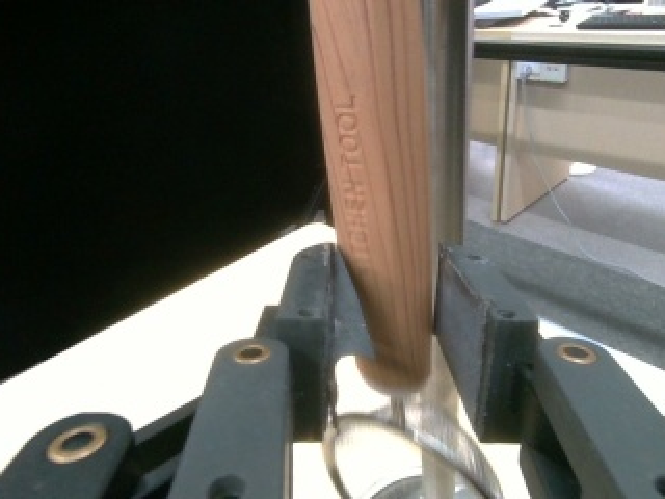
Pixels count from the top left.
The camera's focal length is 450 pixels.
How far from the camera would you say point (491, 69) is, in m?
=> Around 1.651 m.
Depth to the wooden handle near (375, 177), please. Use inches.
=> The camera is 3.5 in from the wooden handle near (375, 177).
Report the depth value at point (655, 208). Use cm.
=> Around 196.3 cm.
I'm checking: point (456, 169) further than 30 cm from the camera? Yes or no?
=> no
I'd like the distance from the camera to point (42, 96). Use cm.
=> Looks like 93.2 cm.
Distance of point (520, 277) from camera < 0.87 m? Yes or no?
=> no
